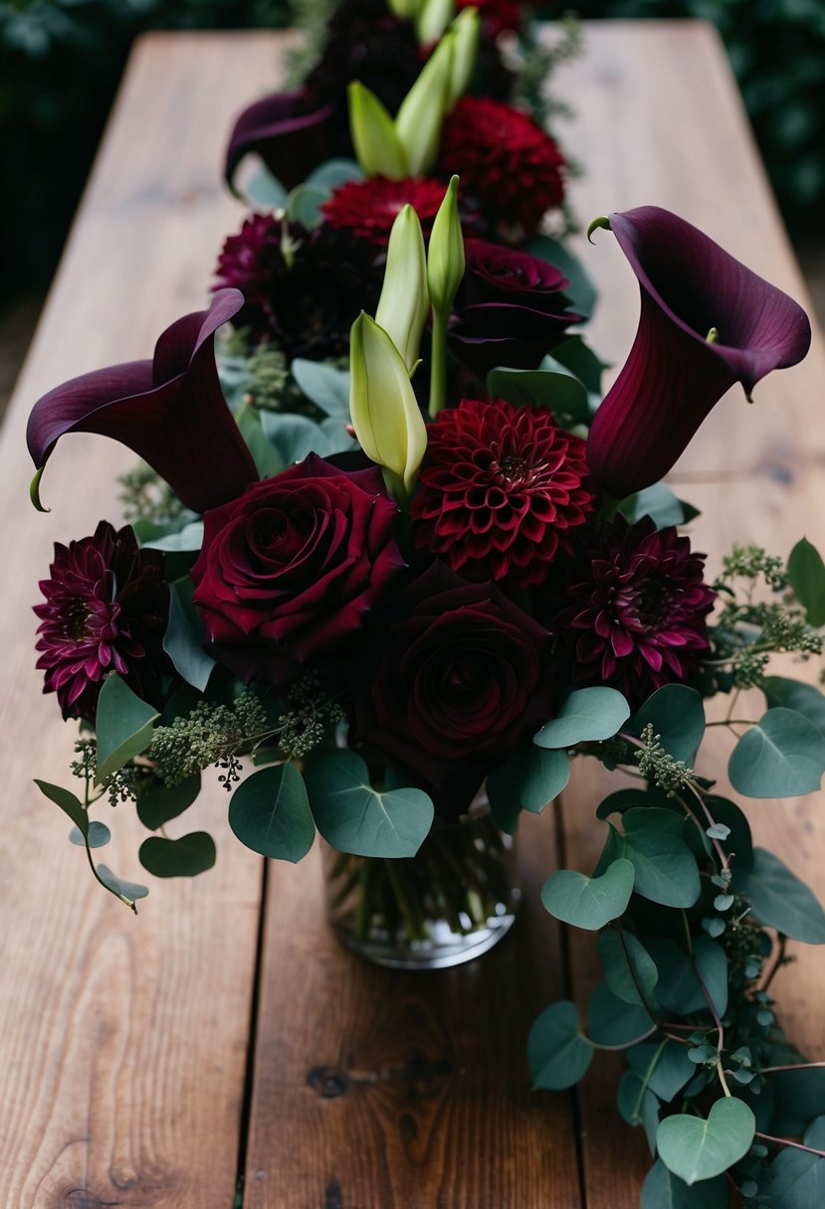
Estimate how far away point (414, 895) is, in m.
0.759
